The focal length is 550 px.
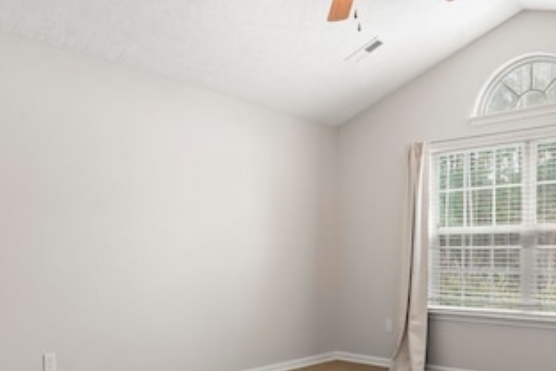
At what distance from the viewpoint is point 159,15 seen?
3.94 meters

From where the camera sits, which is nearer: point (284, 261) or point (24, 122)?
point (24, 122)

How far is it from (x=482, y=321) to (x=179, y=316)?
2.68 meters

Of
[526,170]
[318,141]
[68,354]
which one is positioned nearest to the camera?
[68,354]

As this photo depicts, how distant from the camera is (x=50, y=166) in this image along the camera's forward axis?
12.9 ft

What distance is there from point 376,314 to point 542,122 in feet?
7.93

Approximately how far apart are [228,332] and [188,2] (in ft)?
8.85

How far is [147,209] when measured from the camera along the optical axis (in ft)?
14.5

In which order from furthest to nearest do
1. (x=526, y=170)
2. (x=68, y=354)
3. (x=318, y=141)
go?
(x=318, y=141) → (x=526, y=170) → (x=68, y=354)

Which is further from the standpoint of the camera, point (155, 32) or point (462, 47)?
point (462, 47)

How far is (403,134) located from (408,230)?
0.98 meters

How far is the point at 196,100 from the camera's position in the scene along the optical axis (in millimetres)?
4873

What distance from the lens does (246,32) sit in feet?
14.1

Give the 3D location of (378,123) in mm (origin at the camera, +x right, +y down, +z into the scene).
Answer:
(1060, -617, 5739)

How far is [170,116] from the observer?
4658mm

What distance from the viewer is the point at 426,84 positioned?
537 cm

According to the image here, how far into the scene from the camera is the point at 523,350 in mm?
4410

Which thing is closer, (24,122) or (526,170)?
(24,122)

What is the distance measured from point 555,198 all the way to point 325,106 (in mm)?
2370

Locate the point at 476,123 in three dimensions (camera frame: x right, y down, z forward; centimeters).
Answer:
(182, -55, 496)

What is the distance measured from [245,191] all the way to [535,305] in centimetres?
278

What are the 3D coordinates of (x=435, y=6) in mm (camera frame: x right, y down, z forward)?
(1228, -1355, 4337)

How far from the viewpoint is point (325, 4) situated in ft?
13.4
